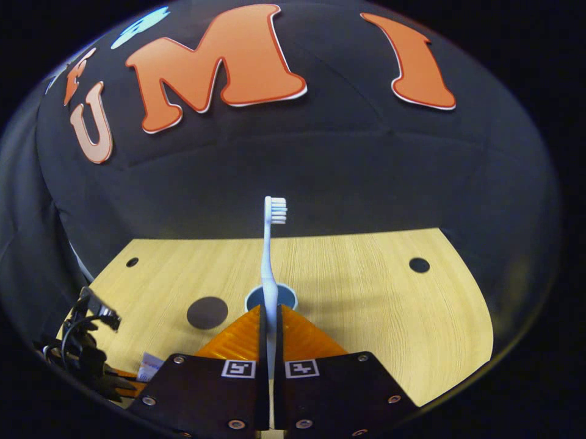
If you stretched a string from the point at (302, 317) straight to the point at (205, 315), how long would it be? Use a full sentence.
The 3D distance between the point at (302, 317) and the point at (205, 315) comes to 30.1cm.
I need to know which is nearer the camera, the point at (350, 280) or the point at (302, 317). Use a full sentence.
Weighing the point at (350, 280) against the point at (302, 317) for camera distance, the nearer is the point at (302, 317).
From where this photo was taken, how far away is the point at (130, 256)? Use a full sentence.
The z-distance from the camera to the point at (130, 256) is 49.8cm.
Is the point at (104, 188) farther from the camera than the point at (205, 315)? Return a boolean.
true
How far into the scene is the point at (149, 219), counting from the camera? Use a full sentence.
The point at (149, 219) has a depth from the camera of 50.6cm.
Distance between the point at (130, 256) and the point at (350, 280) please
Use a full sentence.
The distance of the point at (130, 256) from the point at (350, 280) is about 69.5cm.
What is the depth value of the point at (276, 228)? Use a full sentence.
The point at (276, 228) sits 50.3cm from the camera.
